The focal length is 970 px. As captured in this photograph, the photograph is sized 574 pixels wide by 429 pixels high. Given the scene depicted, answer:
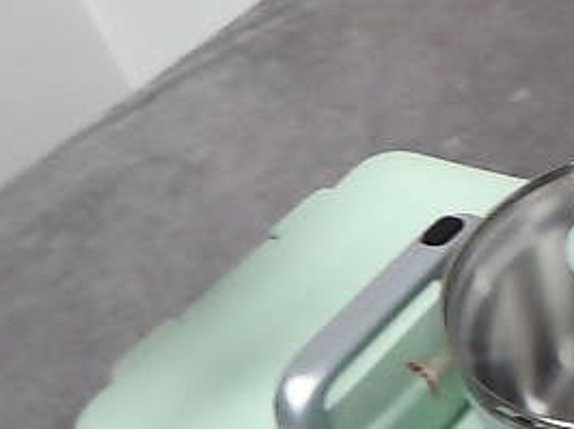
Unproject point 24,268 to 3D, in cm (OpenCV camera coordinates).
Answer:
(-21.2, 4.5, 83.1)

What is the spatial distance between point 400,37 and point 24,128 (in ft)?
3.017

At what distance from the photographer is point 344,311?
0.434 m

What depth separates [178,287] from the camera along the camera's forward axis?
2.393ft

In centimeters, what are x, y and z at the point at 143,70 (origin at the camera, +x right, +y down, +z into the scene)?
(-24.4, -24.8, 173.5)

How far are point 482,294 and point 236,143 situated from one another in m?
0.503

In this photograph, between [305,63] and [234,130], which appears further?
[305,63]

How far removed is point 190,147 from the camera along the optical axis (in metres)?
0.899

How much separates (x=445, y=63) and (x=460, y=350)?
51.4cm

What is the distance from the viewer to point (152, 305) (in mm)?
724

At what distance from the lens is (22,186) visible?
956mm

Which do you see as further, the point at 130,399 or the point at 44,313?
the point at 44,313

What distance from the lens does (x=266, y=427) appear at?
447 mm

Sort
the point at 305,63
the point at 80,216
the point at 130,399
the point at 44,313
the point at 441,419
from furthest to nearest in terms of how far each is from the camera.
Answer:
1. the point at 305,63
2. the point at 80,216
3. the point at 44,313
4. the point at 130,399
5. the point at 441,419

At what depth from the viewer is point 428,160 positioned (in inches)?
22.43

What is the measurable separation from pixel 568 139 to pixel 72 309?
39.1 cm

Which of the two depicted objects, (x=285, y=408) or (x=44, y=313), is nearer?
(x=285, y=408)

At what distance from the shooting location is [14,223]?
901 millimetres

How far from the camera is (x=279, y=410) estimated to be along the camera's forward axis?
0.415 metres

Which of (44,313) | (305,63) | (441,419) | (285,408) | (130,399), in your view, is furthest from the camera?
(305,63)

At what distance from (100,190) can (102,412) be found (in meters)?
0.412

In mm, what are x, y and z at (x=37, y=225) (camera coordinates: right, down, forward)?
(-215, 10, 885)

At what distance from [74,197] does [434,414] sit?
21.22 inches
